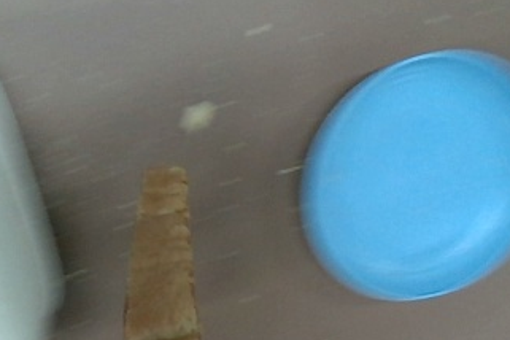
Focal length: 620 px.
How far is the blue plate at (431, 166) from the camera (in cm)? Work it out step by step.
Real size: about 19.6 cm
Edge pixels: (400, 62), (457, 289)
Size in pixels = sqrt((457 - 400)^2 + (289 - 62)^2) = 234 px
Distance = focal length * real size / size in pixels = 620 * 19.6 / 234 = 51.9 cm
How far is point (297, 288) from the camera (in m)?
0.520
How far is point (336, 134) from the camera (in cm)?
46.8
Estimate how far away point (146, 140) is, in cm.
45.7
